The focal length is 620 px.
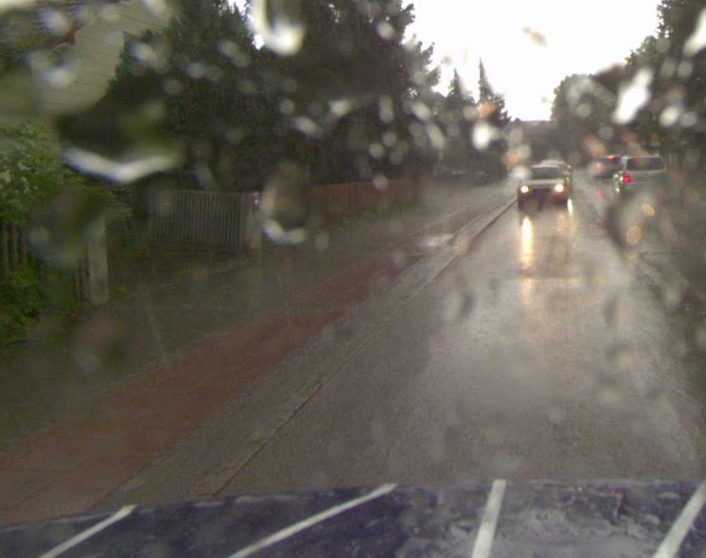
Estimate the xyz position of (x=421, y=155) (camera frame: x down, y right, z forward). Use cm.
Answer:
(-490, 284, 2462)

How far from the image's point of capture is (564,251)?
35.4ft

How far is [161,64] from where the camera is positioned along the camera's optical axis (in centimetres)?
1119

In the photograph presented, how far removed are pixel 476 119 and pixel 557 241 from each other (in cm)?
3883

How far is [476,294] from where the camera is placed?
793 centimetres

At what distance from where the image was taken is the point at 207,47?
11.3 meters

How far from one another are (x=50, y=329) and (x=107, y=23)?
35.9 feet

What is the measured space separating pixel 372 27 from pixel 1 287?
15454 millimetres

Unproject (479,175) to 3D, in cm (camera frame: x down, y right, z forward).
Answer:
(-731, 915, 4326)

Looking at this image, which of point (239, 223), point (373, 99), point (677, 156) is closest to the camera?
point (239, 223)

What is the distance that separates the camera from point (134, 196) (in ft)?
44.6

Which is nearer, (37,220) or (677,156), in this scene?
(37,220)

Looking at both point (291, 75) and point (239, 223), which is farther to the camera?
point (291, 75)

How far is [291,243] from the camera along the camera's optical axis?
12910mm

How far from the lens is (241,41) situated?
11.8 m

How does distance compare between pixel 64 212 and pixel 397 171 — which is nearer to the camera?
pixel 64 212

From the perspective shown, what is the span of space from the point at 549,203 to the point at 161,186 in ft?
39.6

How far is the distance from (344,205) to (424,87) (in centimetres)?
589

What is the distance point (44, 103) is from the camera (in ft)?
45.9

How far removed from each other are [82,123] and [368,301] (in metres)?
10.0

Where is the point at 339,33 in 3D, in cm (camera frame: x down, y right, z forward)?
(-730, -34, 1819)

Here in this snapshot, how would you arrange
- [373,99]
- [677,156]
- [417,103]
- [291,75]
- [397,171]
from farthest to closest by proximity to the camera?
[677,156], [397,171], [373,99], [417,103], [291,75]

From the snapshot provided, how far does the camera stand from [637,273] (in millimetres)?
8282
